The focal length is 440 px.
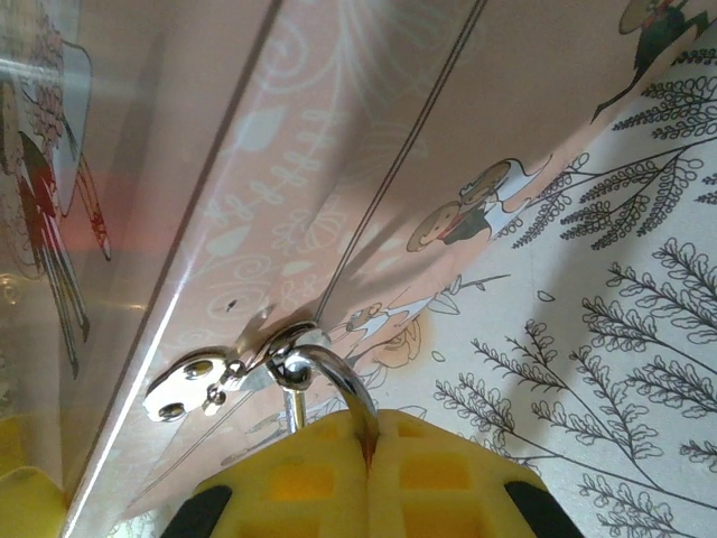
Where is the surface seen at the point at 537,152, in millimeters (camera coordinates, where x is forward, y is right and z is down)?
(82, 33, -22)

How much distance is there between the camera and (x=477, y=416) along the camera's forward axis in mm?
123

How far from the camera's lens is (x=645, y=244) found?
92 mm

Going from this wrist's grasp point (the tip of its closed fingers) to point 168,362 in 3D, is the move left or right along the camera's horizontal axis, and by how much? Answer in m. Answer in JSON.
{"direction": "left", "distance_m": 0.031}

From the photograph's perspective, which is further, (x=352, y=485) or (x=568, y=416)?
(x=568, y=416)

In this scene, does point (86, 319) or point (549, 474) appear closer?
point (86, 319)

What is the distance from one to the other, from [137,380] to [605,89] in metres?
0.093

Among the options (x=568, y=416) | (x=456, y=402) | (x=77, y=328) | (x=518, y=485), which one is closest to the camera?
(x=518, y=485)

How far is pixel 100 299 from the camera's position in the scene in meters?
0.073

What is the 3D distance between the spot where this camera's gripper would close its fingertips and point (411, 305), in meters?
0.041

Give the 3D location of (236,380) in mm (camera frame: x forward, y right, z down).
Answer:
(86, -25, 22)

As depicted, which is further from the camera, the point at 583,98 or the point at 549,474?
the point at 549,474

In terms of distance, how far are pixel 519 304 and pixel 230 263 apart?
8.1cm

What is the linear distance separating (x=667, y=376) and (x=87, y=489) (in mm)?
125

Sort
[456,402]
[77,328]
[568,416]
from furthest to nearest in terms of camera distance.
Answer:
[456,402] → [568,416] → [77,328]

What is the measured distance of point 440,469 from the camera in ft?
0.233

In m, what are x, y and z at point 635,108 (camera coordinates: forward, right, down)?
(0.091, 0.058, -0.034)

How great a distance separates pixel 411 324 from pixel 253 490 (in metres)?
0.082

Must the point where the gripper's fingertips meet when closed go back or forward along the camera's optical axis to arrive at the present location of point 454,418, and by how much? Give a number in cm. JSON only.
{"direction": "forward", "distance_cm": 3.5}

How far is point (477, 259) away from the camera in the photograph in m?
0.120

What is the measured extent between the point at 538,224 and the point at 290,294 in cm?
6.7

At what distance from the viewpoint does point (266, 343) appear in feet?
0.271

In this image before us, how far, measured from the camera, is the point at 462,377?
126mm

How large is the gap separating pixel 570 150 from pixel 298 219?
0.067 metres

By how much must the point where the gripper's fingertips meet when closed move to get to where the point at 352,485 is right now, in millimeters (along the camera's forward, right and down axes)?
(-30, -3, -4)

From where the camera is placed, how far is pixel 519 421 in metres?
0.115

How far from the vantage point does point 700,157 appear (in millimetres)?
84
